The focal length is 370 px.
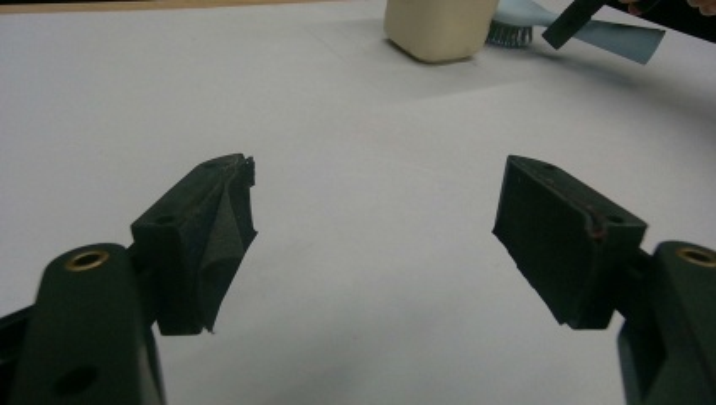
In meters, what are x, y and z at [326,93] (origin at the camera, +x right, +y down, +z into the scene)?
(-0.022, -0.081, 0.273)

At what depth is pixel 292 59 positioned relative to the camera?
1.015 ft

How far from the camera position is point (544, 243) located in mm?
88

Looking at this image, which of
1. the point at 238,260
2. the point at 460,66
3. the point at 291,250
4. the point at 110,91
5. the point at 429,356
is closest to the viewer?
the point at 238,260

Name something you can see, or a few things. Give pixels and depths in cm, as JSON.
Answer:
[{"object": "cup", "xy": [439, 27], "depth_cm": 30.6}]

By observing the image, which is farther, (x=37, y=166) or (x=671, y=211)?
(x=671, y=211)

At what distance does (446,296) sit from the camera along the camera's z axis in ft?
0.505

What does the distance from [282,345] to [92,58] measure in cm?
27.2

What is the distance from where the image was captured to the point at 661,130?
0.958ft

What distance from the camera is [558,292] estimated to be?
0.276 ft

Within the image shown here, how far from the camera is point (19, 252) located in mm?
144

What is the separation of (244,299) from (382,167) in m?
0.110

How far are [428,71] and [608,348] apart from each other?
25.3cm

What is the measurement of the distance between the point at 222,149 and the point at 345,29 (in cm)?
23.8

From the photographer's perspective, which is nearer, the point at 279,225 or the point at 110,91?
the point at 279,225

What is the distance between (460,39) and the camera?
322 mm

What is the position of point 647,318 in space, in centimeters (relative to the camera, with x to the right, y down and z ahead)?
(5.4, 2.1, 6.7)

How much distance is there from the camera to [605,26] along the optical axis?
34.4 centimetres
